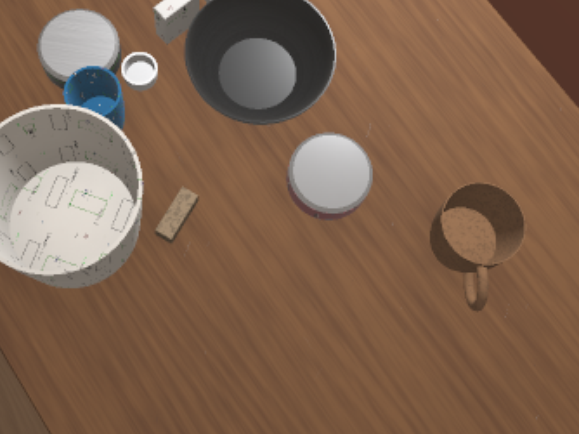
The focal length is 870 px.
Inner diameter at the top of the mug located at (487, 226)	0.078 m
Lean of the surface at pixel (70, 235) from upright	90°
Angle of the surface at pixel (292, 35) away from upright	43°
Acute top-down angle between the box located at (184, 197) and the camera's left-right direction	61°
